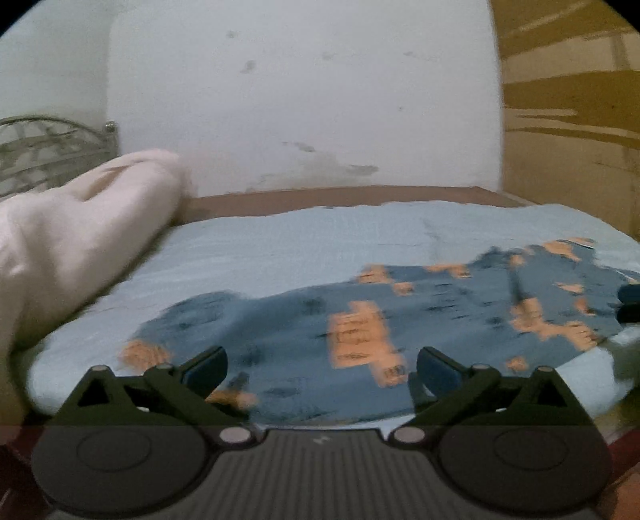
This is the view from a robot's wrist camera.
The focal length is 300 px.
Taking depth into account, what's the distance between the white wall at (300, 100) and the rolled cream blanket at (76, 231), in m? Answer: 1.36 m.
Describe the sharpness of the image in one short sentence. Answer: The image is somewhat soft, with fine details looking smudged.
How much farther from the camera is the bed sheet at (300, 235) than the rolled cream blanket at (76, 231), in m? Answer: 0.23 m.
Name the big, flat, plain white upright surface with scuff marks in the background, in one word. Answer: Wall
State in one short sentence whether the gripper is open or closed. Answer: The gripper is open, with its two fingers spread apart.
